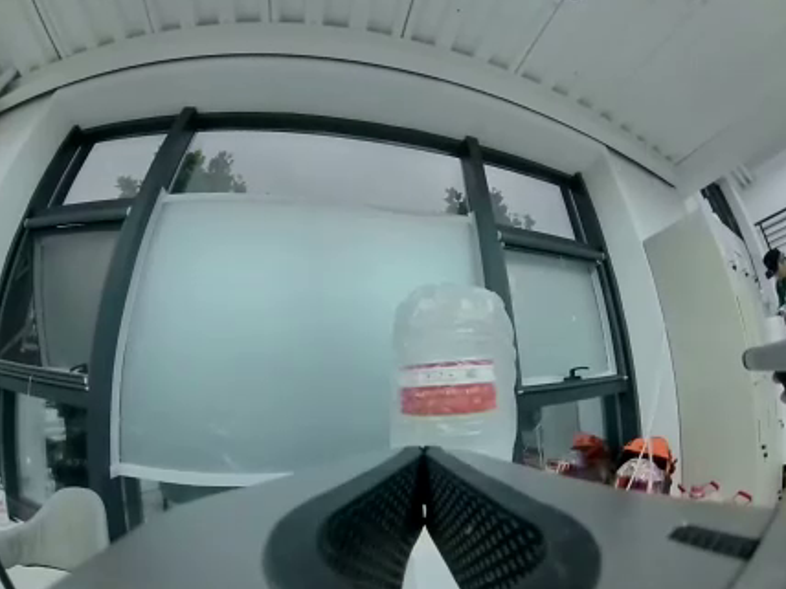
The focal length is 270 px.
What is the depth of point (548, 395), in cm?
121.8
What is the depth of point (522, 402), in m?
1.173
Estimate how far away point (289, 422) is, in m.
0.950
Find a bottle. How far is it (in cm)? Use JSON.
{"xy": [454, 333], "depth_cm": 52.2}
